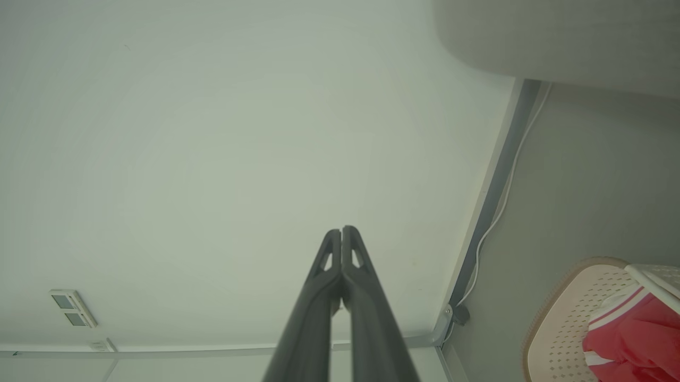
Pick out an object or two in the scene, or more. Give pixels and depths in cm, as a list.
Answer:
- basket (562, 318): 42.1 cm

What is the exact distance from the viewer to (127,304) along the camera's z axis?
2.729 feet

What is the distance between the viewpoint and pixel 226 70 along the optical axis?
53.6 cm

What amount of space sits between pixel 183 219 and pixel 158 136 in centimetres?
22.4

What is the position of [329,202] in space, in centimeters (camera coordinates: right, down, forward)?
(-2.6, -2.4, 71.8)

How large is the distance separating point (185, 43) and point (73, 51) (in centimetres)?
22.5

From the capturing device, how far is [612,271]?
354mm

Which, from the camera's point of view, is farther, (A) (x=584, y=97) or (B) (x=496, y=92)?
(B) (x=496, y=92)

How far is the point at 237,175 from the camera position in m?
0.653

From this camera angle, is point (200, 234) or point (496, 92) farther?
point (200, 234)

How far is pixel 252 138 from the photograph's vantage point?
2.004 feet

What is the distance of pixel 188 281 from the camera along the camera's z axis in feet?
2.644

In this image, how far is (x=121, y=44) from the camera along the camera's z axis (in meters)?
0.493

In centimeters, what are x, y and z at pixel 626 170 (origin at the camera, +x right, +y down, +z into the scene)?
(48.6, -7.1, 42.0)

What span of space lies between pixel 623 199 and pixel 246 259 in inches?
33.92

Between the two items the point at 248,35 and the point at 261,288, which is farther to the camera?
the point at 261,288

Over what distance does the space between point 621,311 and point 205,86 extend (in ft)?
2.736

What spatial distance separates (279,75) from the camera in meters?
0.551
